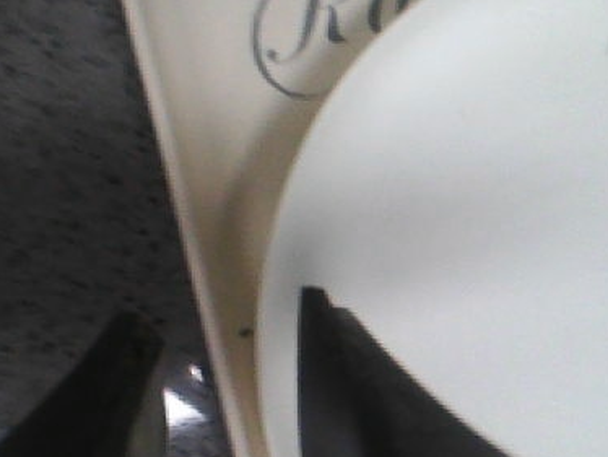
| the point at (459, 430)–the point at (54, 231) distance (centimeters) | 11.6 |
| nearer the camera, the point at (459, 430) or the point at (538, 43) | point at (459, 430) |
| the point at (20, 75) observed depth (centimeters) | 17.1 |
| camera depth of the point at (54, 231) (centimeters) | 17.6 |
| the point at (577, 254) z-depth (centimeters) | 21.1 |
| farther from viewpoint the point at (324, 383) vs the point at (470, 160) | point at (470, 160) |
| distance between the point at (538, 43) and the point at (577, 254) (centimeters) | 5.4 |
